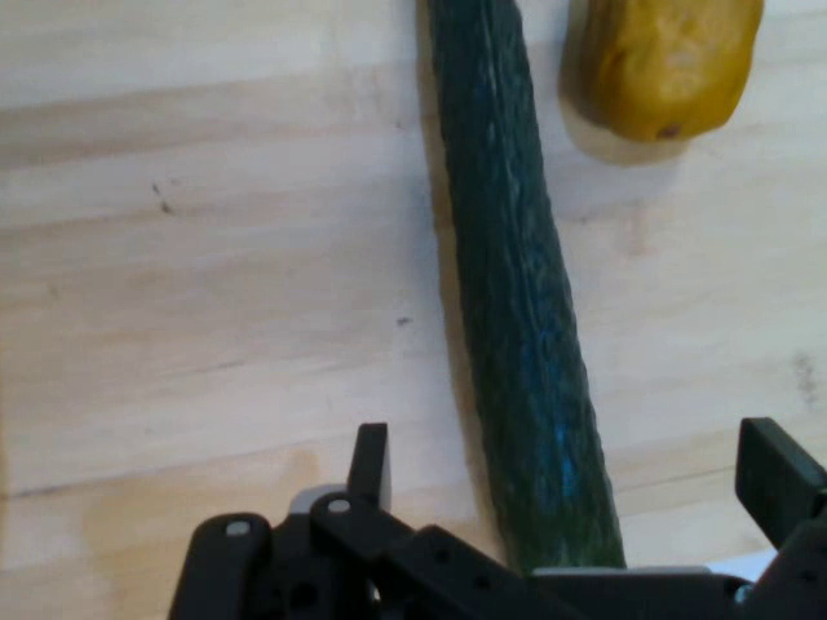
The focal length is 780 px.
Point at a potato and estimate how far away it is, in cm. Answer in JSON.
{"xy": [666, 66], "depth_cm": 27.1}
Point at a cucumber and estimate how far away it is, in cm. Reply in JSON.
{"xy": [518, 297], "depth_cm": 25.7}
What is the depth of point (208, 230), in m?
0.29
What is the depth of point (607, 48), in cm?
27.7
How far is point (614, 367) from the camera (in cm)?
29.6
